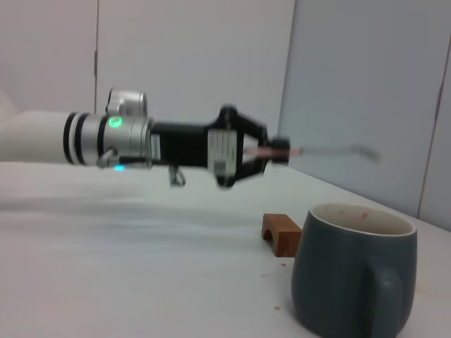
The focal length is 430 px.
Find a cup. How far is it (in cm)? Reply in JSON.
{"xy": [354, 269], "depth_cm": 29.5}
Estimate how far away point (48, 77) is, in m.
0.774
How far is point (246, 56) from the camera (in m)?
0.902
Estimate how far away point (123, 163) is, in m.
0.452
